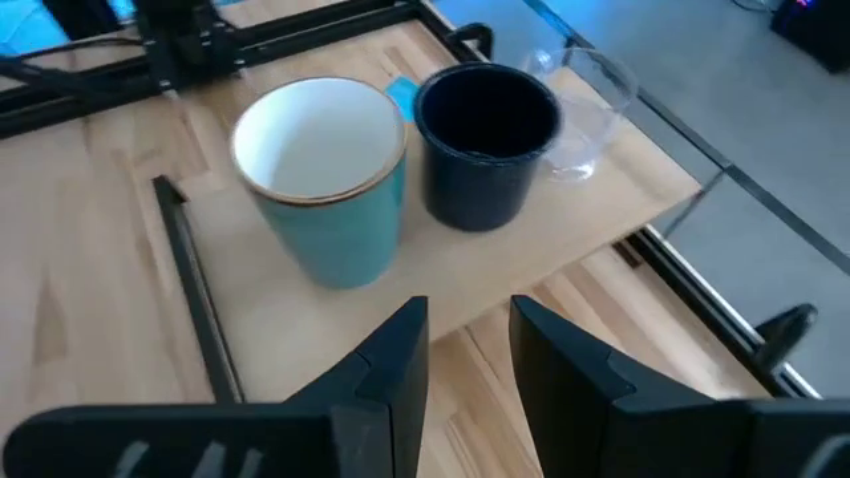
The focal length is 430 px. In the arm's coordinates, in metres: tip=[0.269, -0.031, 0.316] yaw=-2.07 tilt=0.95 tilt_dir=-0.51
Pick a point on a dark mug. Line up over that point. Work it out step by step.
Dark mug: pixel (488, 126)
Spot straight below the gripper: (442, 466)
Error right in the picture ~ 0.034 m
Error up in the picture ~ 0.222 m
Picture right, in the arm's axes = (cos(yaw), sin(yaw)) = (cos(-2.07), sin(-2.07)) = (-0.479, -0.878)
Picture up, in the arm's axes = (-sin(yaw), cos(yaw)) = (0.878, -0.479)
Move = error right * picture right + error up * picture up = 0.034 * (-0.479, -0.878) + 0.222 * (0.878, -0.479) = (0.179, -0.136) m
New position = tip + move = (0.269, -0.031) + (0.179, -0.136) = (0.448, -0.167) m
Distance to move = sqrt(0.179**2 + (-0.136)**2) = 0.225 m
Lined up already (within 0.02 m)? 0.225 >= 0.02, so no
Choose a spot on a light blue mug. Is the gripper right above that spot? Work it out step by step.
Light blue mug: pixel (326, 179)
Spot straight below the gripper: (442, 466)
Error right in the picture ~ -0.066 m
Error up in the picture ~ 0.104 m
Picture right, in the arm's axes = (cos(yaw), sin(yaw)) = (cos(-2.07), sin(-2.07)) = (-0.479, -0.878)
Picture up, in the arm's axes = (-sin(yaw), cos(yaw)) = (0.878, -0.479)
Move = error right * picture right + error up * picture up = -0.066 * (-0.479, -0.878) + 0.104 * (0.878, -0.479) = (0.123, 0.008) m
New position = tip + move = (0.269, -0.031) + (0.123, 0.008) = (0.392, -0.023) m
Distance to move = sqrt(0.123**2 + 0.008**2) = 0.123 m
Lined up (within 0.02 m)? 0.123 >= 0.02, so no
